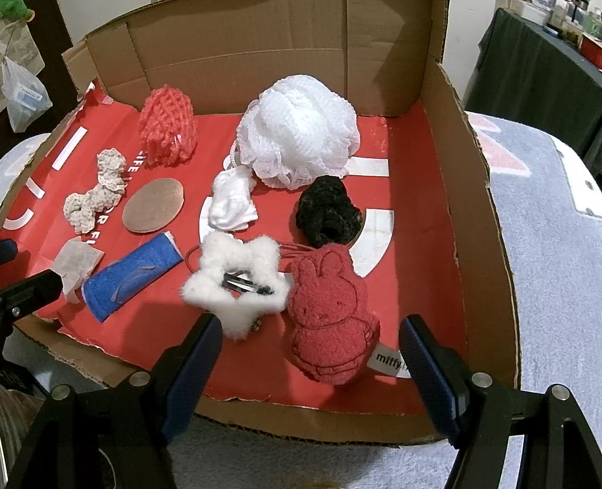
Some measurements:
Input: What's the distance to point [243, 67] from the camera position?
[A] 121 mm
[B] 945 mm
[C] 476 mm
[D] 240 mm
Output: D
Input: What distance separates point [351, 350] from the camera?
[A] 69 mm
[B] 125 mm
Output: B
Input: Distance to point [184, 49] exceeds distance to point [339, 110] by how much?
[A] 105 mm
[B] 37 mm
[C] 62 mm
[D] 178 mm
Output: B
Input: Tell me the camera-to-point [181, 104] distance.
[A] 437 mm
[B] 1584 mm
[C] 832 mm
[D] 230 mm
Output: D
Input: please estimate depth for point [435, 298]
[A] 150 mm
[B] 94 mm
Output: A
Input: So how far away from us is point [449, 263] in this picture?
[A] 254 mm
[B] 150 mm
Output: B
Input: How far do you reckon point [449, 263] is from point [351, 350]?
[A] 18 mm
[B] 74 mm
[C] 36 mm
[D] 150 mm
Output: B
